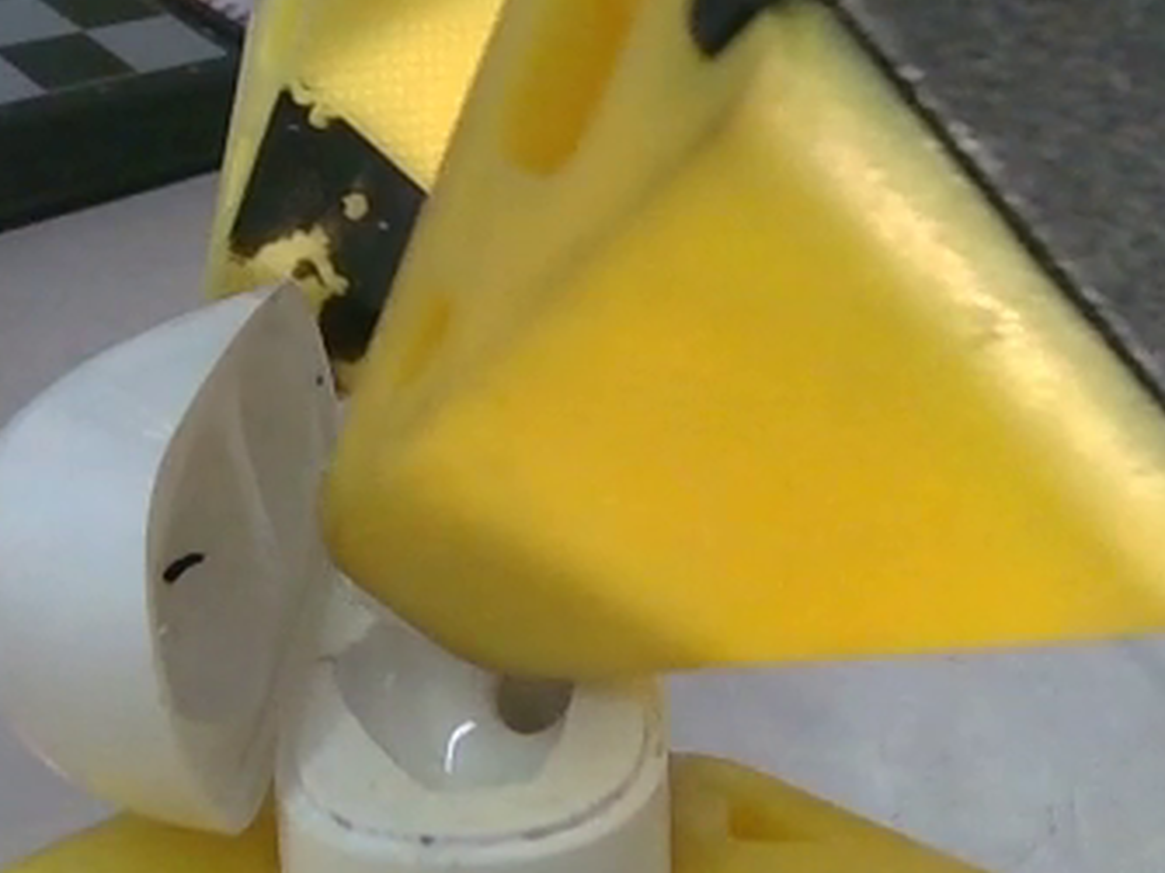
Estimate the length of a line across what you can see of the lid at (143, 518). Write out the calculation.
Physical size ~ 2.5 cm
Opposite edges: (130, 808), (152, 332)
Apparent size = sqrt((152 - 130)**2 + (808 - 332)**2) = 477 px
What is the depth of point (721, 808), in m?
0.077
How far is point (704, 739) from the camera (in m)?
0.349
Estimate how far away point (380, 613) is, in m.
0.076
